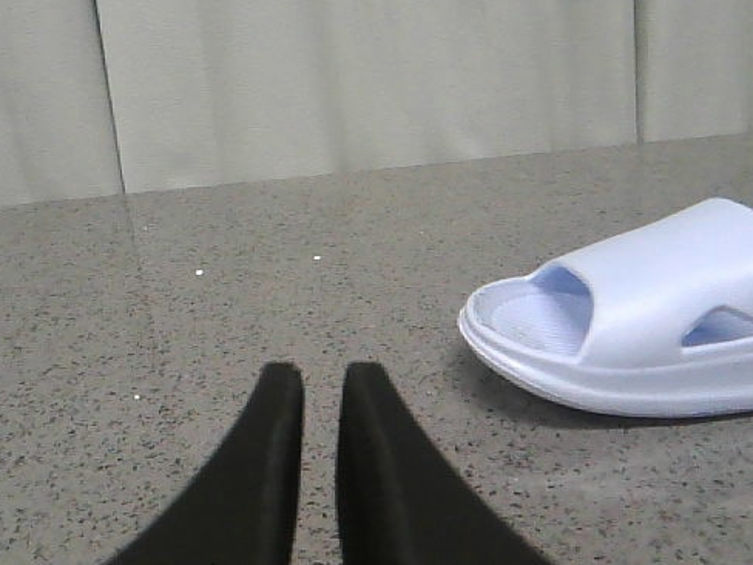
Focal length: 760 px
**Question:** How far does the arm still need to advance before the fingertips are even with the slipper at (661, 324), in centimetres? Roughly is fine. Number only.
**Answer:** 14

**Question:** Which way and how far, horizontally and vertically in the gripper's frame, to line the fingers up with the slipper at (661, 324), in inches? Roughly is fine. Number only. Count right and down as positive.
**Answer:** [+5, +3]

